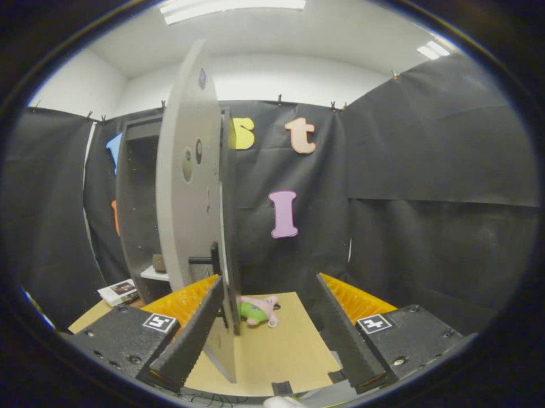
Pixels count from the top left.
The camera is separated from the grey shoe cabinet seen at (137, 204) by 556mm.
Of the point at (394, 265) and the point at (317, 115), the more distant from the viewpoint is the point at (317, 115).
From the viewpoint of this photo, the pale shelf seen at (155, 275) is 507mm away.
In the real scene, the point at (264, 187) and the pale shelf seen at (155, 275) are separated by 774mm, point to point.
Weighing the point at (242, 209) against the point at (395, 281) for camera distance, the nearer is the point at (395, 281).
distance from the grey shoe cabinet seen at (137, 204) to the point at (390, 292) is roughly 1266mm
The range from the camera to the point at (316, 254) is 1130mm.
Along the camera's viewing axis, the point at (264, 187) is 1071mm out.
